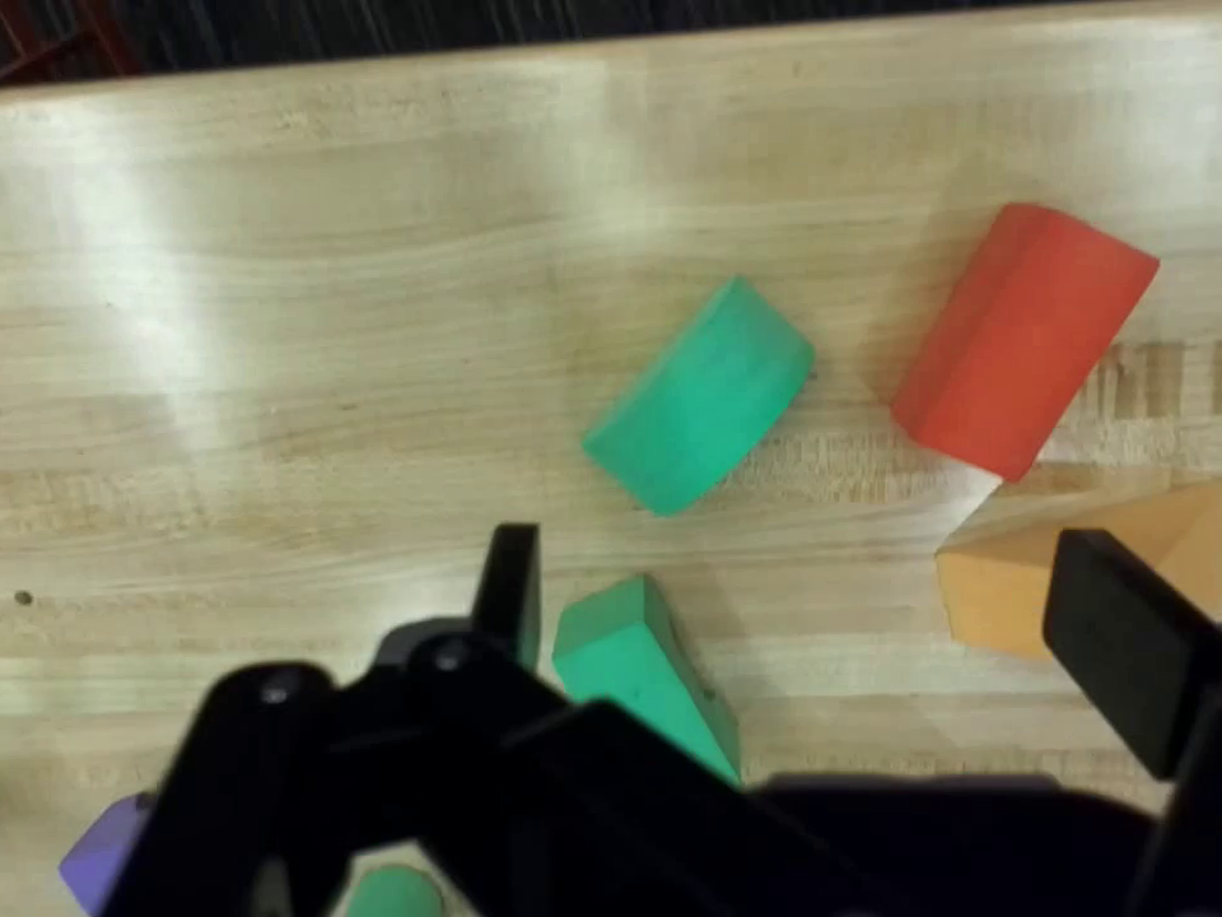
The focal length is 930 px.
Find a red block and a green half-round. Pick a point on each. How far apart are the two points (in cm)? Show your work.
Red block: pixel (1025, 338), depth ≈ 27.3 cm
Green half-round: pixel (702, 401), depth ≈ 28.3 cm
Offset across the image ≈ 9.5 cm
Depth offset = 28.3 − 27.3 = 1.0 cm
Straight-line distance = √(offset across the image² + depth offset²) = √(9.5² + 1.0²) = 9.6 cm
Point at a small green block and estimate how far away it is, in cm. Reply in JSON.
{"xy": [638, 664], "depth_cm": 31.8}
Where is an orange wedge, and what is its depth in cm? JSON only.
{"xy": [999, 591], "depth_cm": 32.4}
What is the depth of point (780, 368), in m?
0.290
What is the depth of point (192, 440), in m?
0.340
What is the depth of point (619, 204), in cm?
30.5
